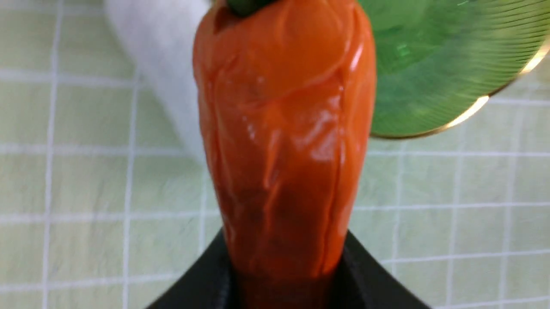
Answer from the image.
dist the surface at 530,224 to the surface at 220,157?
about 33.2 cm
Camera-to-surface at 530,224 range?
about 31.8 cm
Identify whichever of the surface at 220,157 and the surface at 163,99 lies farther from the camera.
the surface at 163,99
Which is the more faraway one, the surface at 263,209 or the surface at 101,146?
the surface at 101,146
If I'm looking through this camera, how far away is the surface at 341,84?
about 6.6 cm
What's the camera's distance to the surface at 344,292?
about 9.2 cm
